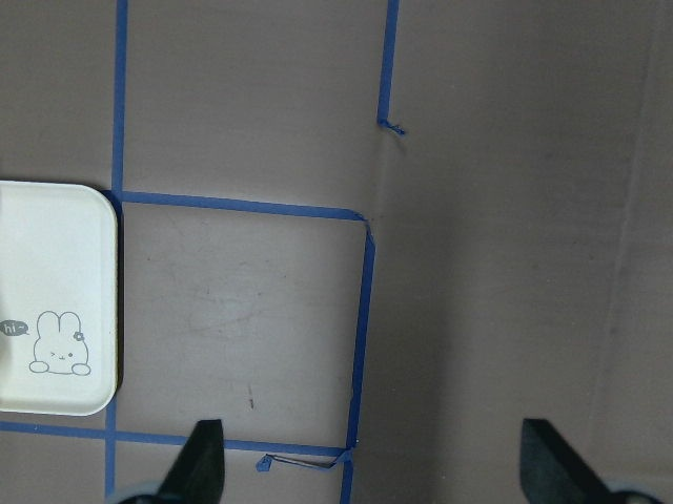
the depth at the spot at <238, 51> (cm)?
I'd estimate 43.7 cm.
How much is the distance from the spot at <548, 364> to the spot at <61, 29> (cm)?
About 55.1 cm, straight-line.
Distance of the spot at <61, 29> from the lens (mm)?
The spot at <61, 29> sits about 433 mm away.
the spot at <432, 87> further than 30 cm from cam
Yes.
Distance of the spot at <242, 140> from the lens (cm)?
44.8 cm or so.
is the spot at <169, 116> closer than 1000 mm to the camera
Yes.
